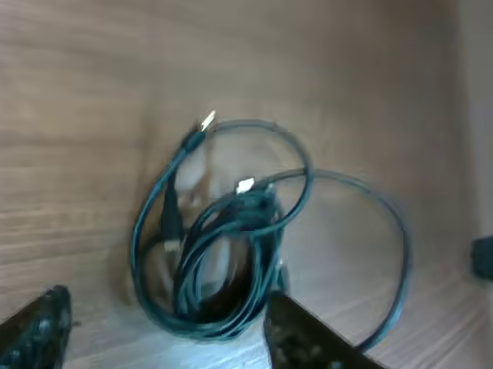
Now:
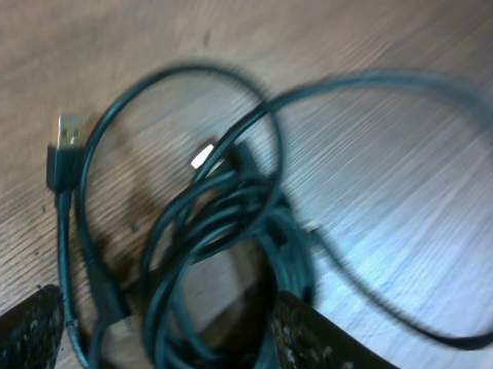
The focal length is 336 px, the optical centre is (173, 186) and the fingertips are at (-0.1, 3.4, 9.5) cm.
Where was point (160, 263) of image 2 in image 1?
[207, 226]
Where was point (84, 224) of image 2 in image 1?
[174, 176]
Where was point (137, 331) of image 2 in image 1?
[181, 253]
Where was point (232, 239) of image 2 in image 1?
[247, 230]
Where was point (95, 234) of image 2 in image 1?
[175, 187]
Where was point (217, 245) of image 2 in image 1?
[240, 229]
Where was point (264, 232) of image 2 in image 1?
[260, 247]
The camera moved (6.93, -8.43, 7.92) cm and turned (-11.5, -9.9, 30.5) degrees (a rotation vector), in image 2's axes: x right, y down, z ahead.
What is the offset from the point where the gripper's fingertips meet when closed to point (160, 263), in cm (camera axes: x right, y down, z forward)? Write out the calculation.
Same point in image 1: (207, 226)
Lens distortion: small
Corrected for the turn = (207, 226) rotated by (11.5, 9.9, -30.5) degrees = (263, 122)
Parallax in y = 122 − 263 = -141 px
Pixels from centre = 122 − 186 = -64 px
Depth = (focal length × move down − pixels from centre × move ahead) / parallax = (336 × (-8.43) − (-64) × 7.92) / (-141) = (-2832.48 − (-506.88)) / (-141) = -2325.6 / (-141) = 16.5 cm
Right of the camera = (x − centre x) × depth / focal length = (160 − 173) × 16.5 / 336 = -0.6 cm
Down from the camera = (y − centre y) × depth / focal length = (263 − 186) × 16.5 / 336 = 3.8 cm
From the fingertips = (right, down, depth) − fingertips = (-0.6, 3.8, 16.5) − (-0.1, 3.4, 9.5) = (-0.5, 0.4, 7.0) cm
Would the fingertips close on that exact spot? no
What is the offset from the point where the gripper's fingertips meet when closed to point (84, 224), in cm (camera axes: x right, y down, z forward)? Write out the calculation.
Same point in image 1: (174, 176)
Lens distortion: small
Corrected for the turn = (174, 176) rotated by (11.5, 9.9, -30.5) degrees = (207, 95)
Parallax in y = 95 − 224 = -129 px
Pixels from centre = 95 − 186 = -91 px
Depth = (focal length × move down − pixels from centre × move ahead) / parallax = (336 × (-8.43) − (-91) × 7.92) / (-129) = (-2832.48 − (-720.72)) / (-129) = -2111.76 / (-129) = 16.4 cm
Right of the camera = (x − centre x) × depth / focal length = (84 − 173) × 16.4 / 336 = -4.3 cm
Down from the camera = (y − centre y) × depth / focal length = (224 − 186) × 16.4 / 336 = 1.9 cm
From the fingertips = (right, down, depth) − fingertips = (-4.3, 1.9, 16.4) − (-0.1, 3.4, 9.5) = (-4.2, -1.5, 6.9) cm
Would the fingertips close on that exact spot? no
